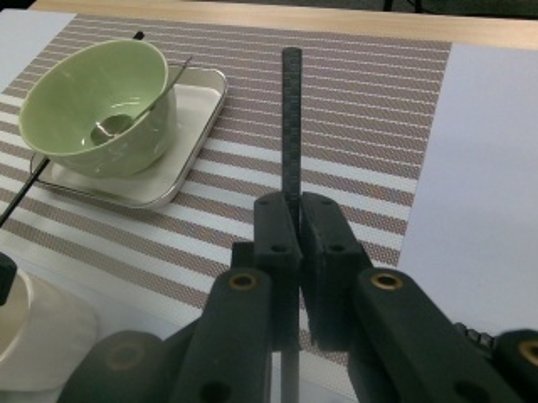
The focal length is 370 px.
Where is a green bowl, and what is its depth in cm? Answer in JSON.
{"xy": [105, 81], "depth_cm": 32.2}
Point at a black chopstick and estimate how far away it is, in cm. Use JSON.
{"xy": [9, 210], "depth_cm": 28.9}
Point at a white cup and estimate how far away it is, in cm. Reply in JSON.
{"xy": [9, 348], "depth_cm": 18.0}
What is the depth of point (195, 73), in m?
0.345
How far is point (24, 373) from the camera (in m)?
0.196
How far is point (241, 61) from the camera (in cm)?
36.3
